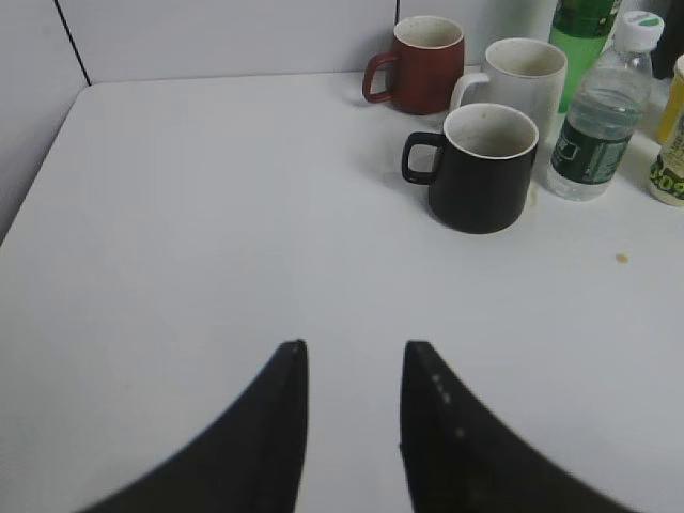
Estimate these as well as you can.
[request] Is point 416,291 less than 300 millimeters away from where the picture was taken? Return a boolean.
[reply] false
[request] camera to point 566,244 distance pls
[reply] 476 millimeters
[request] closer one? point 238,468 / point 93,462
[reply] point 238,468
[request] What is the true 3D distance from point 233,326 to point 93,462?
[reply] 130 millimeters
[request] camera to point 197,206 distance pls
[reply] 515 millimeters
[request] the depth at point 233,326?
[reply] 419 millimeters
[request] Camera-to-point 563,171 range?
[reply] 498 millimeters
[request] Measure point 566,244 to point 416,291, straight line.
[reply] 150 millimeters
